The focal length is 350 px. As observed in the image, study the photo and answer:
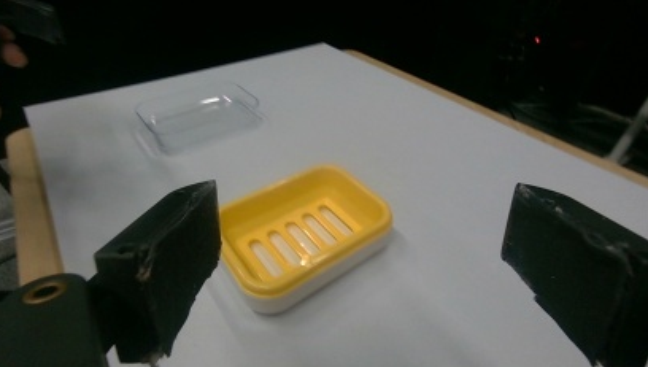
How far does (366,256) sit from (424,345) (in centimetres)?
7.3

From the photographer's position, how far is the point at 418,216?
0.323 meters

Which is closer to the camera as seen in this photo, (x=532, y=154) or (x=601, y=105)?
(x=532, y=154)

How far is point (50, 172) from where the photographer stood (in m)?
0.361

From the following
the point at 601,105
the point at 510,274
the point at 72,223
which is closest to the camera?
the point at 510,274

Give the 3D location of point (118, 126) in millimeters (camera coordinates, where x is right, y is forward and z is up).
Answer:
(-259, 435, 72)

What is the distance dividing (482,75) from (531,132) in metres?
1.333

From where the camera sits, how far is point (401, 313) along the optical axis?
0.808ft

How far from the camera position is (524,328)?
0.785ft

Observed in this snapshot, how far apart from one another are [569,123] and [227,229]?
170.7cm

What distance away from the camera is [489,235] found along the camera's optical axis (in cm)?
30.6

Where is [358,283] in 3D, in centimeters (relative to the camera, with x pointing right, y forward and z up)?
(2.6, 26.5, -7.7)

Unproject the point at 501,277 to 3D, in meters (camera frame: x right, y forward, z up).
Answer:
(0.141, 0.272, -0.075)

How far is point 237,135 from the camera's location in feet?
1.393

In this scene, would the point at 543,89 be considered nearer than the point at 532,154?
No

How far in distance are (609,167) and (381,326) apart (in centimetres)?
34.6

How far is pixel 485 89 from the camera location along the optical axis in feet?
5.410

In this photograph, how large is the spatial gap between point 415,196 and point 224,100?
0.309 metres

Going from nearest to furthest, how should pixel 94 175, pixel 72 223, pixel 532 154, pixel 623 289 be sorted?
pixel 623 289
pixel 72 223
pixel 94 175
pixel 532 154

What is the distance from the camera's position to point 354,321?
240 millimetres

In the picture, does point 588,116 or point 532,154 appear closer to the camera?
point 532,154

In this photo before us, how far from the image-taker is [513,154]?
40.8cm

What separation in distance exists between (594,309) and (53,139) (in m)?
0.514
